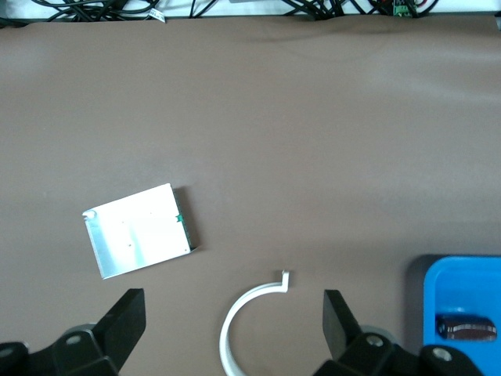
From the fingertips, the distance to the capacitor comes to thirty-eight centimetres.
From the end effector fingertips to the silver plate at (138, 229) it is twenty-nine centimetres.
